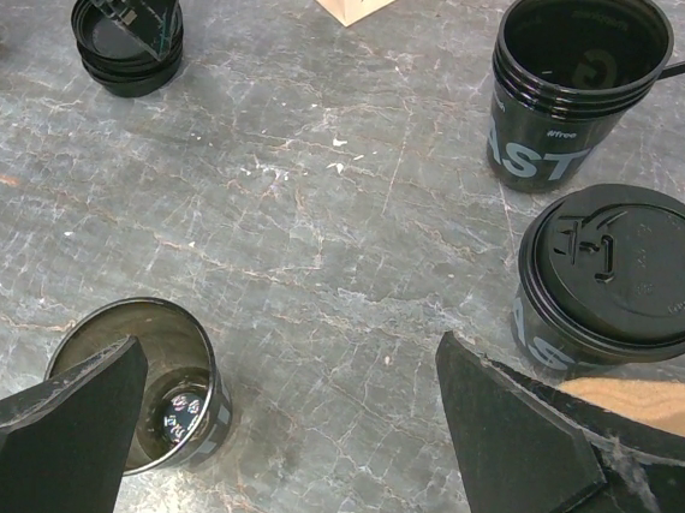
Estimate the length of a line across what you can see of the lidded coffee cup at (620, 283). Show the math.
True size ≈ 8.6 cm
Edges: (609, 184), (629, 362)
Size in pixels = √((629 − 609)² + (362 − 184)²) = 179 px
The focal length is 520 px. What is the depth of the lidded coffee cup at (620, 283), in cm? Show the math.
Depth = focal length × true size ÷ size in pixels = 520 × 8.6 ÷ 179 = 25.0 cm
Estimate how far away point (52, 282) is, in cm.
39.6
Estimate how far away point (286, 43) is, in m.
0.47
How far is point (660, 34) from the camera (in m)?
0.28
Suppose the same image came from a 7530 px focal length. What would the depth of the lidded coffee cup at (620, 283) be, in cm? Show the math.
Depth = focal length × true size ÷ size in pixels = 7530 × 8.6 ÷ 179 = 361.8 cm
